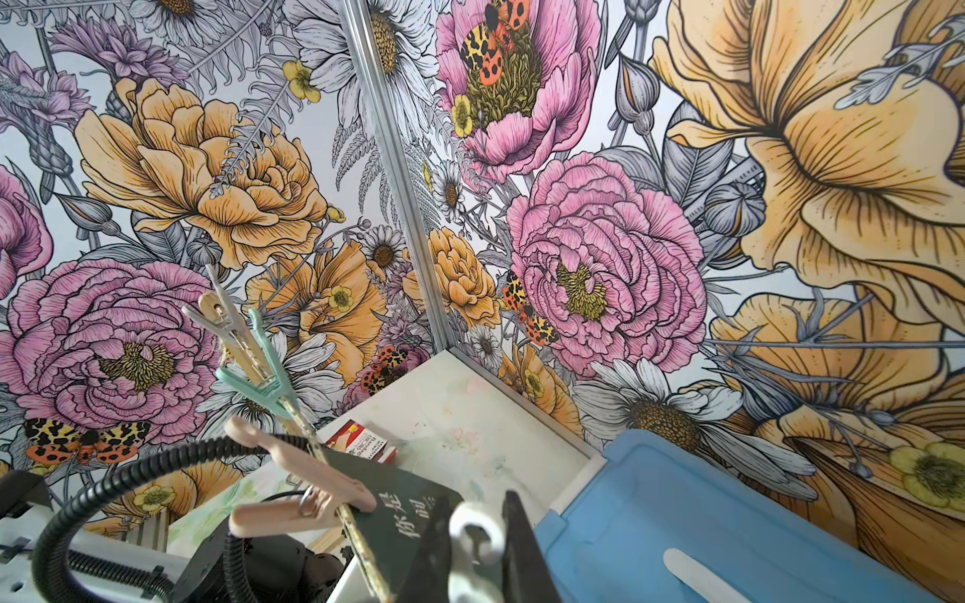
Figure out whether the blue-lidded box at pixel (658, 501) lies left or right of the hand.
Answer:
right
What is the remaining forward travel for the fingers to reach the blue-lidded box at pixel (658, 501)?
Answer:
19.1cm
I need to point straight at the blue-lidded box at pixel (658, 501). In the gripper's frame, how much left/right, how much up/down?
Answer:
right by 20.5cm / down by 25.5cm
